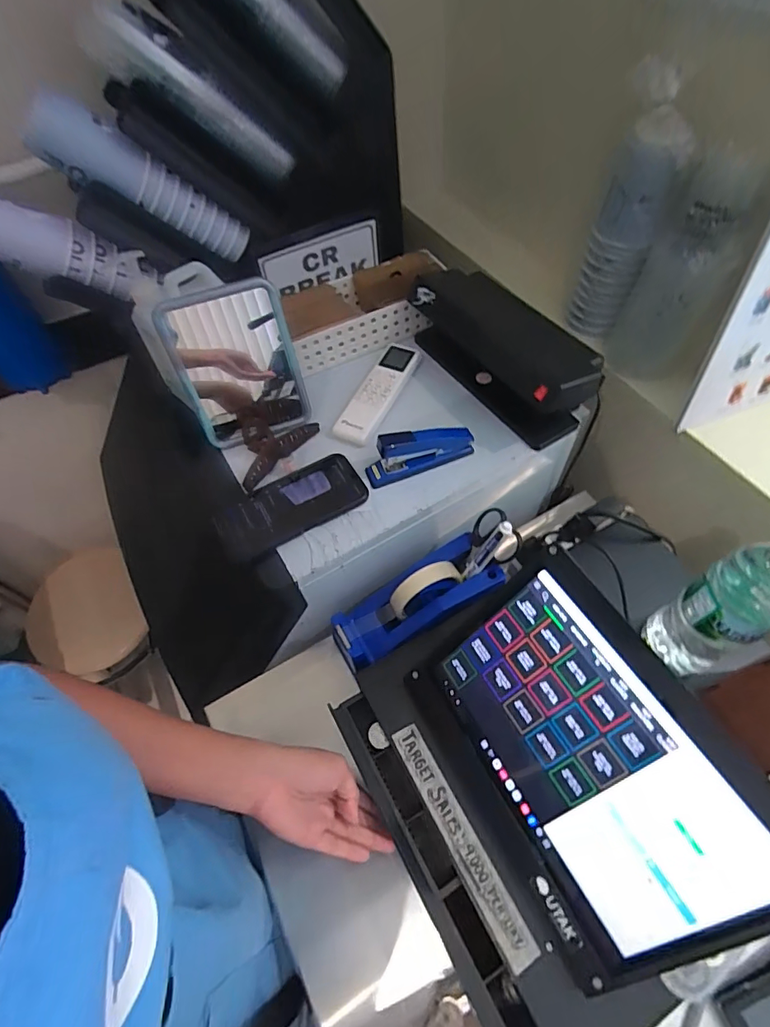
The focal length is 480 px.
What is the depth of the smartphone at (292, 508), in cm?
56.0
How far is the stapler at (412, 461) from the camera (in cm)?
56.6
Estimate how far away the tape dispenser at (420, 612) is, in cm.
54.2
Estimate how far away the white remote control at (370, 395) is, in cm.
64.2
